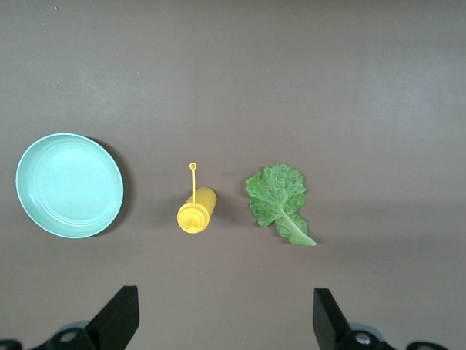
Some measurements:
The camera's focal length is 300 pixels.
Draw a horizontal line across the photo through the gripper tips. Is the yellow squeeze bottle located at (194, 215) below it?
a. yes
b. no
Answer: b.
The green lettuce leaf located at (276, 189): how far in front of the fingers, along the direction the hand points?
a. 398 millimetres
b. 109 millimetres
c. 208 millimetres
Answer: a.
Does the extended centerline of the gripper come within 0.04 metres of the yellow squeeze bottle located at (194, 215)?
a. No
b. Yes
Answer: a.
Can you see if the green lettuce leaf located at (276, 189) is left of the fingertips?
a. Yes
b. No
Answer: b.
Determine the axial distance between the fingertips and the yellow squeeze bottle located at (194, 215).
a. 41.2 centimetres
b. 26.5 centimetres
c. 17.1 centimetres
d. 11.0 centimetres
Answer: b.
